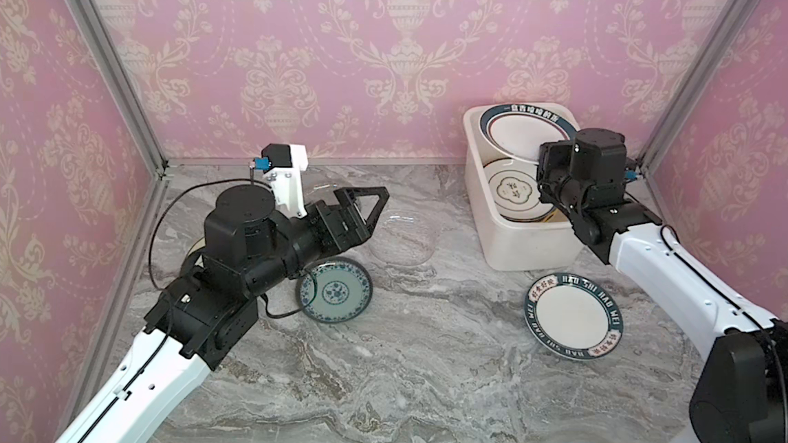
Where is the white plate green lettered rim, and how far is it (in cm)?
(573, 315), 98.8 cm
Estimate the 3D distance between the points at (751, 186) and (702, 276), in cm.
55.1
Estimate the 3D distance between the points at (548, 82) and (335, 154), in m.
0.515
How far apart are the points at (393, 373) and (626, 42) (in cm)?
79.3
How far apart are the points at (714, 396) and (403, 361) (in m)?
0.528
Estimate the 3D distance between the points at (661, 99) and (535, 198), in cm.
36.3
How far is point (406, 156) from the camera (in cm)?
127.5
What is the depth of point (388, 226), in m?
1.110
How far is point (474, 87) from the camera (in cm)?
111.4
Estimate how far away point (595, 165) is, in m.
0.661
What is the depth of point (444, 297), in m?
1.003
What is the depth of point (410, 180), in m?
1.205
